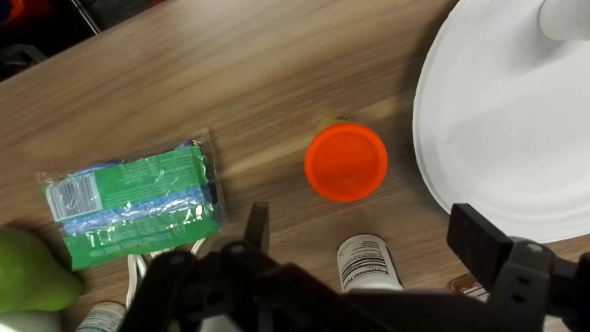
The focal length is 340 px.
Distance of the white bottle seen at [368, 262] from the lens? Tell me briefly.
The distance from the camera to the white bottle seen at [368, 262] is 25.5 centimetres.
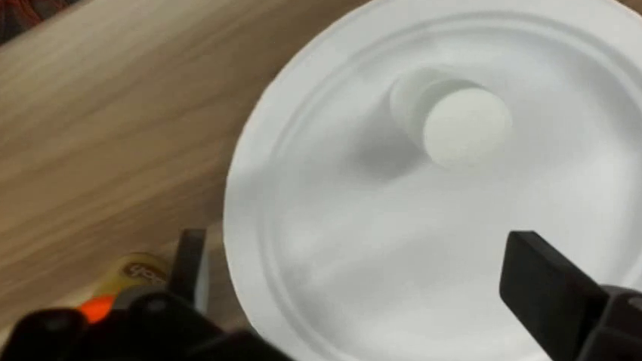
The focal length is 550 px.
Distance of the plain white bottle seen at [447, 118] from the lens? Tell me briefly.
The distance from the camera to the plain white bottle seen at [447, 118] is 19.8 centimetres.
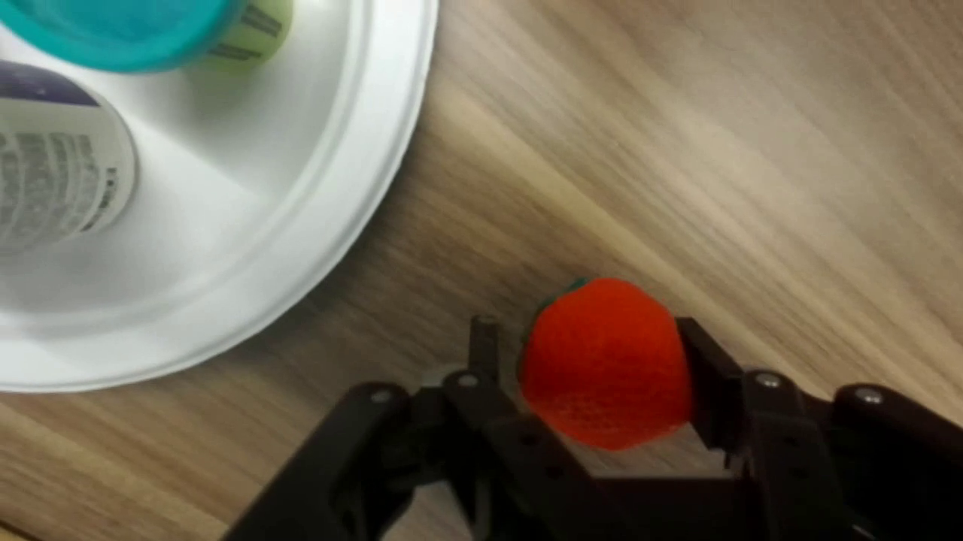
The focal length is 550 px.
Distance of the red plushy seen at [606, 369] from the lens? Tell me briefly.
The distance from the camera to the red plushy seen at [606, 369] is 13.9 centimetres.
